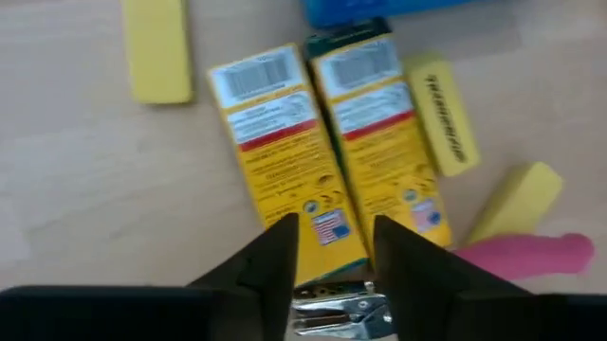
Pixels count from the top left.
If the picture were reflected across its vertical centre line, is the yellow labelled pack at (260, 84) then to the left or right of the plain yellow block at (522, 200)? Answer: right
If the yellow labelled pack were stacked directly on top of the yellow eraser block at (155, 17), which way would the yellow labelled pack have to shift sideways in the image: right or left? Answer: left
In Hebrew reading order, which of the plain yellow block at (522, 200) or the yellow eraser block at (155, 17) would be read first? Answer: the plain yellow block
